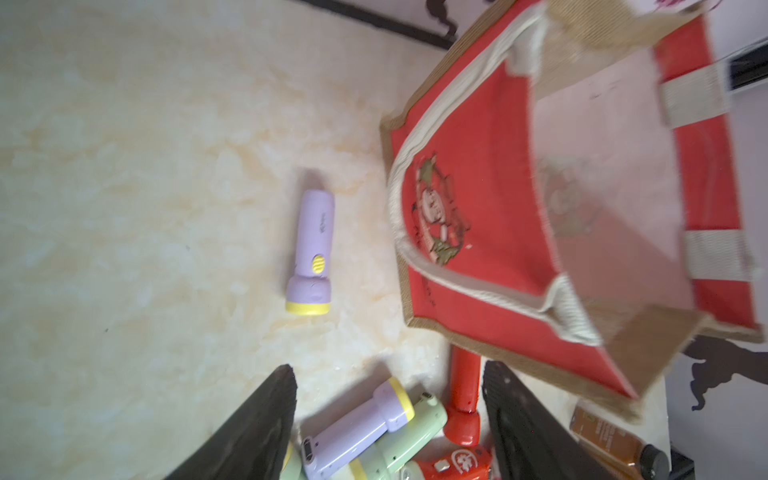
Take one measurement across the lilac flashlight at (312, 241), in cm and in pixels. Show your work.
Actual size ≈ 12.6 cm
Edges: (307, 314), (316, 189)
Size in the image = √((316 − 307)² + (314 − 189)²) = 125 px
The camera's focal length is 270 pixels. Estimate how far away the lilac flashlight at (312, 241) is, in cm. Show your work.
Distance = focal length × actual size / size in the image = 270 × 12.6 / 125 = 27.2 cm
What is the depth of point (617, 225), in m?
0.281
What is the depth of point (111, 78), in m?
0.249
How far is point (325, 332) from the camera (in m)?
0.310
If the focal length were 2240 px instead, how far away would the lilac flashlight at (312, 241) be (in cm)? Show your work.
Distance = focal length × actual size / size in the image = 2240 × 12.6 / 125 = 225.8 cm
